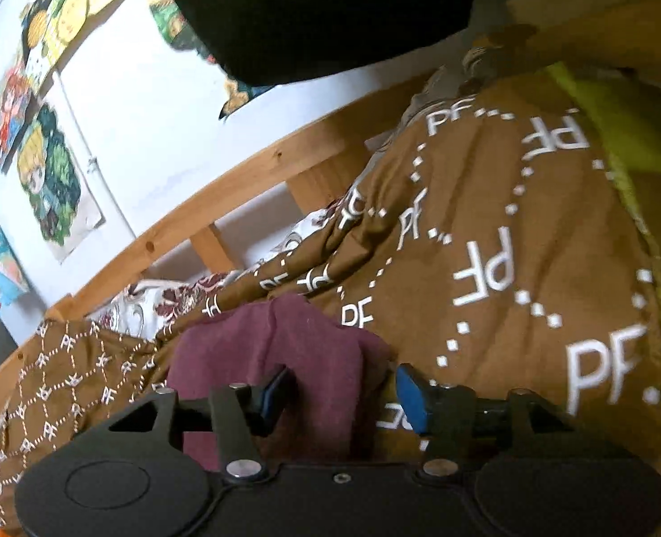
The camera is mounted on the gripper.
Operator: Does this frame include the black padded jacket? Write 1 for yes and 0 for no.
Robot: 0
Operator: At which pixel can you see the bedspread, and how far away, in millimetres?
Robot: x=517, y=251, 116 millimeters
